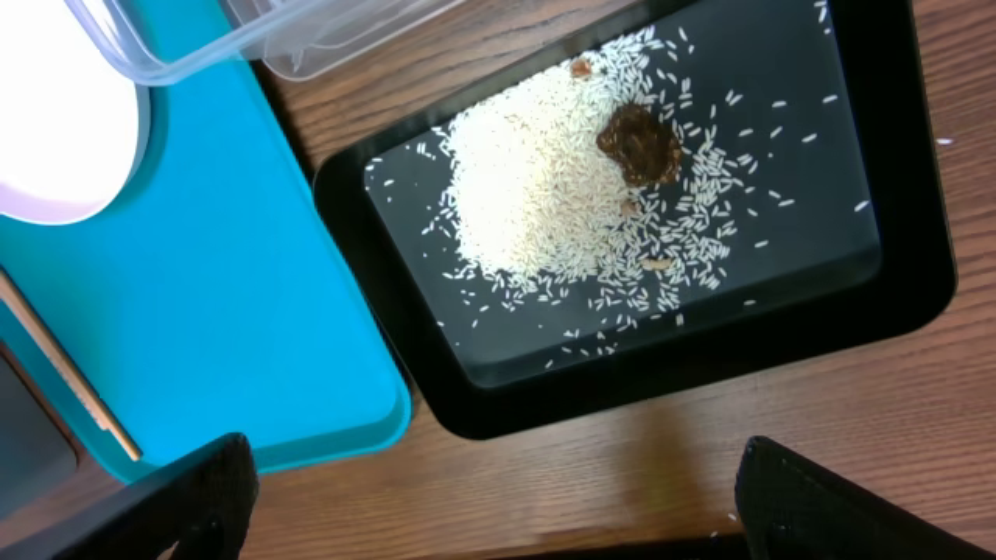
<question>Side of the big teal serving tray at (192, 293) with respect to the end effector: left or right? Tell me briefly.</question>
<answer>From what I can see, left.</answer>
<question>Find the gripper displacement, left-right and up-down in the camera view, that aligns it with the brown scrap at (638, 140). A rough figure will do. Tell me briefly.</question>
<answer>Move the gripper 7 cm to the right and 3 cm up.</answer>
<question>how far ahead of the gripper tips is the big teal serving tray at (192, 293) along its axis
A rough figure will do. Tell me briefly.</question>
<answer>About 24 cm, forward only.</answer>
<question>camera to the black tray at (848, 297) distance pls
A rough figure will do. Tell me briefly.</question>
<answer>About 27 cm.</answer>
<question>How far do I shift left or right to line up with the black tray at (848, 297)? A rough figure will do. Tell me briefly.</question>
<answer>It's 19 cm to the right.</answer>
<question>Would the gripper still be short of the brown scrap at (638, 140) after advancing 11 cm in the direction it points? (Y/N)</question>
<answer>Y</answer>
